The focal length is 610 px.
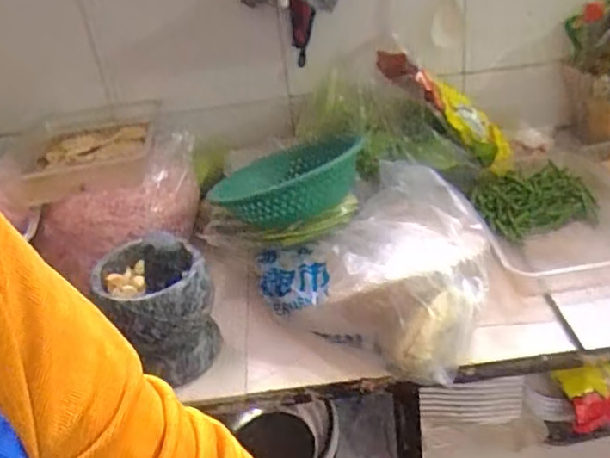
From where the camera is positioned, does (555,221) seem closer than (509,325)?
No

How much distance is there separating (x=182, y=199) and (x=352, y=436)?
512 millimetres

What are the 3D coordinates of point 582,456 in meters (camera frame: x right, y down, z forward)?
(0.478, 0.392, 1.055)

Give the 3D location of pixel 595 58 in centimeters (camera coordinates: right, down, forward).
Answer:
(51.4, -30.0, 108.3)

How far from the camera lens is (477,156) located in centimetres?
99.1

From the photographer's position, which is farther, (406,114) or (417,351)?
(406,114)

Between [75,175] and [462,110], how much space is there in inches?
26.94

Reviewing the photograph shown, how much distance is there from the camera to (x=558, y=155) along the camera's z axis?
110.2 centimetres

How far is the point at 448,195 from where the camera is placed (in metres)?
0.83

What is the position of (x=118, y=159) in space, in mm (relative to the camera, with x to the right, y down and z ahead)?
(-310, -115, 1017)

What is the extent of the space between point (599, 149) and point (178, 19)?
2.651ft

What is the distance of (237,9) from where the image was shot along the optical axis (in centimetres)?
113.7

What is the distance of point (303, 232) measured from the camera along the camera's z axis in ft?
2.83

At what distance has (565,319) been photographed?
0.79 m

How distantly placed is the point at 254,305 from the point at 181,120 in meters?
0.50

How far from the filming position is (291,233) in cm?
86.7

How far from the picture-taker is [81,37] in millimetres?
1165

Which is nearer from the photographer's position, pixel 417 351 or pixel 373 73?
pixel 417 351

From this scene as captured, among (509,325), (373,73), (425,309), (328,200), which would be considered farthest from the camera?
(373,73)

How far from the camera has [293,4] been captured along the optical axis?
106.2cm

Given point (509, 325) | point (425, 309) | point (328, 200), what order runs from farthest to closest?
point (328, 200) → point (509, 325) → point (425, 309)

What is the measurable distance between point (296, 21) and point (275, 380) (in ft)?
2.15

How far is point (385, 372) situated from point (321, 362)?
8.6 centimetres
